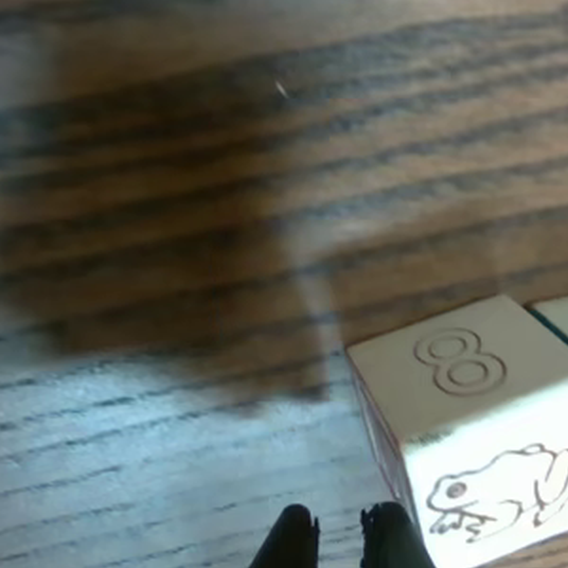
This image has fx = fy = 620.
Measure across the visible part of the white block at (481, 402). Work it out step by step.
Actual size ≈ 3.9 cm
Edge pixels: (449, 313), (531, 541)
Size in pixels = √((531 − 449)² + (541 − 313)²) = 242 px
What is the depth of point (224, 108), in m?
0.087
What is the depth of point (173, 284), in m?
0.097
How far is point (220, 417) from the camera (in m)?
0.109
